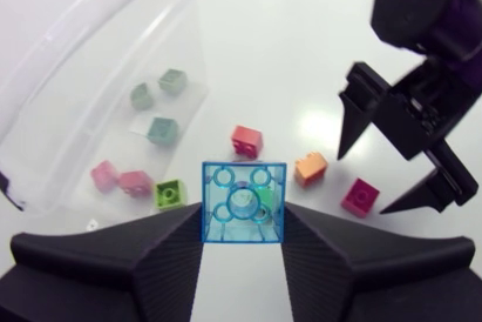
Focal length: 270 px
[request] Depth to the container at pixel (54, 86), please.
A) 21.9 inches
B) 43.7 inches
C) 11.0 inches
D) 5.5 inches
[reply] C)
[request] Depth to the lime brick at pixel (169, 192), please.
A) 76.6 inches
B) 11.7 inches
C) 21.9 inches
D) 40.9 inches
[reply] B)
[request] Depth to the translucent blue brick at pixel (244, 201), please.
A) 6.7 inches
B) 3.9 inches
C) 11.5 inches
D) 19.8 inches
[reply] B)
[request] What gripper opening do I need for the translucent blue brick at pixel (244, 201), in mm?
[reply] 31 millimetres.
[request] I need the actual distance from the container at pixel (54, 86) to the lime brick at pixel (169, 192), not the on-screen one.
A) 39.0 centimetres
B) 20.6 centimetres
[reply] B)
